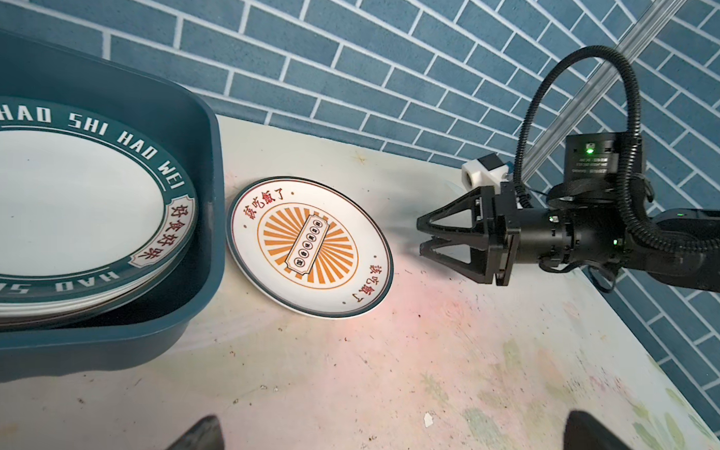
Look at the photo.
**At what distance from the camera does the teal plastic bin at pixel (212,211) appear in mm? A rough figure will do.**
272

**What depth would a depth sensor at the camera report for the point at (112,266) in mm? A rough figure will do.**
253

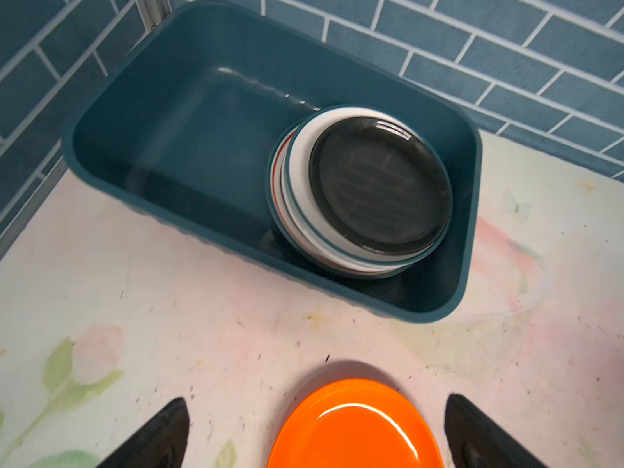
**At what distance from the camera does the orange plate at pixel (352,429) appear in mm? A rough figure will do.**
215

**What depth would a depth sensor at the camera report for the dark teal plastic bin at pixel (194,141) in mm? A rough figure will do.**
317

